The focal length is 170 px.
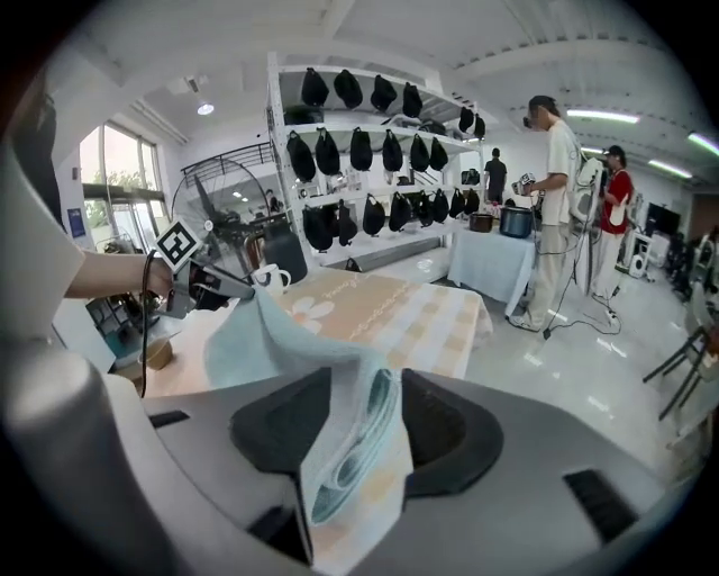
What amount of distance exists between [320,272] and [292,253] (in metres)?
0.128

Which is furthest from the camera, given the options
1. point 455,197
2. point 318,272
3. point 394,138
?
point 455,197

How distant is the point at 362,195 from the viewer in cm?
101.0

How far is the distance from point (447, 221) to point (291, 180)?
1.389 m

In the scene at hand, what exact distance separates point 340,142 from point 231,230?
94.1 cm

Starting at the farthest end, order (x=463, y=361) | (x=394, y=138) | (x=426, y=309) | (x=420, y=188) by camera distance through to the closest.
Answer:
1. (x=420, y=188)
2. (x=394, y=138)
3. (x=426, y=309)
4. (x=463, y=361)

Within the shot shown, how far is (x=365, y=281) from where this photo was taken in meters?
0.505

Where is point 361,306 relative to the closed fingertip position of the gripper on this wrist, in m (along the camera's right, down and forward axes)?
(0.004, -0.003, 0.291)

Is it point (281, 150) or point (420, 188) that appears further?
point (420, 188)

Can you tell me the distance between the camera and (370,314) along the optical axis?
0.366 meters

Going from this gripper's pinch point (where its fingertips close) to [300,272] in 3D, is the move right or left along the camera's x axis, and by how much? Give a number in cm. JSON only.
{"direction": "left", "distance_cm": 21.6}

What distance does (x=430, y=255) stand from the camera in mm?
2153

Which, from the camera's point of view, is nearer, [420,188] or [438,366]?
[438,366]

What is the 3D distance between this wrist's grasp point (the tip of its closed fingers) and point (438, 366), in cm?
18.2

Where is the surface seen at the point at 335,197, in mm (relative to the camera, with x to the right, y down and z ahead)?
(-163, -527, 944)

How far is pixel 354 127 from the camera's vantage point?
810 millimetres

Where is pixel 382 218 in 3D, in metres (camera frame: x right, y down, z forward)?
(0.128, -0.427, 1.041)

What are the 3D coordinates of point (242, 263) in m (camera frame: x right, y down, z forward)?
(-0.846, -0.151, 1.040)

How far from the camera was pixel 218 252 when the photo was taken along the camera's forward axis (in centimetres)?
93.3

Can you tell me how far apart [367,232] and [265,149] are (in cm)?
669.0

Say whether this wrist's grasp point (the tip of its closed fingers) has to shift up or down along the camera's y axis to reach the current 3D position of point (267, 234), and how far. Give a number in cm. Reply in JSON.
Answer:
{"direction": "up", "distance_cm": 22.2}

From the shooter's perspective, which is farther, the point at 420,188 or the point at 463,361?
the point at 420,188

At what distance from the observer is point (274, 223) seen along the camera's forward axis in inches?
19.94

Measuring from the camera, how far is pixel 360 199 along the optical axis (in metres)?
1.026

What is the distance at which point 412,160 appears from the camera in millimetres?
1068

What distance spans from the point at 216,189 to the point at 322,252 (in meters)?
6.347

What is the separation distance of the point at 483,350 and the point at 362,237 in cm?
117.3
